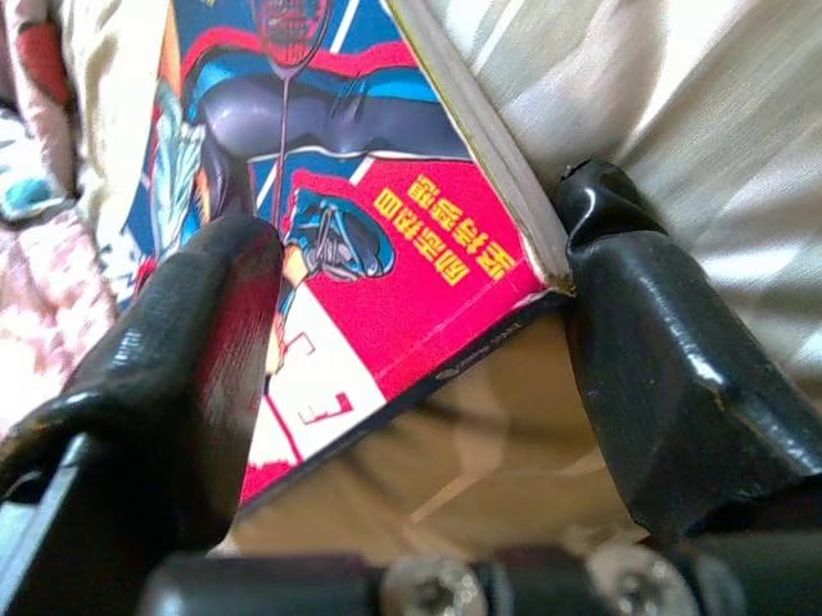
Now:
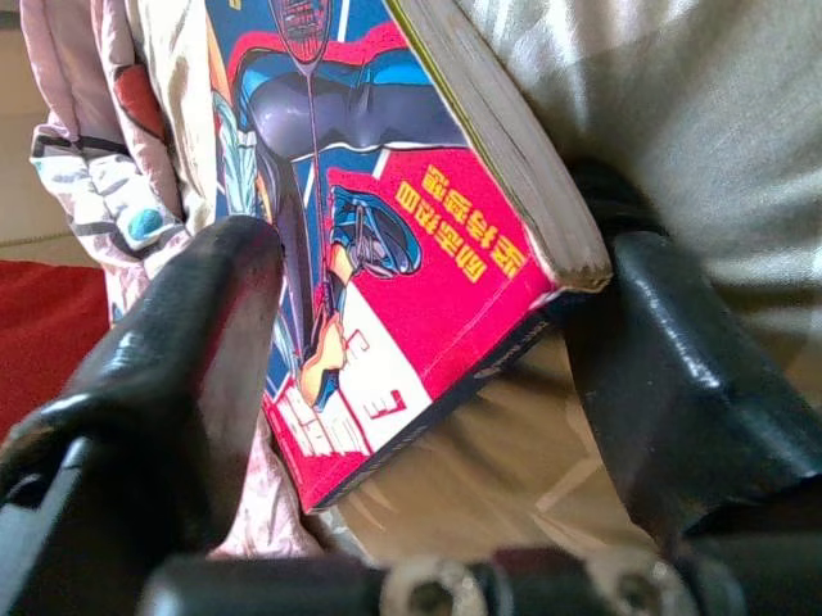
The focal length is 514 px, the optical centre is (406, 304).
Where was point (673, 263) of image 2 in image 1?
on the gripper
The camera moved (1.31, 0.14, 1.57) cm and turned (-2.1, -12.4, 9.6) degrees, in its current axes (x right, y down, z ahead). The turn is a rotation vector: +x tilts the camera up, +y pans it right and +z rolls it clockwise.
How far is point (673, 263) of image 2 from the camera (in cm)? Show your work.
In image 1: it moves with the camera, so can't triangulate
Depth by eye ≈ 6.7 cm
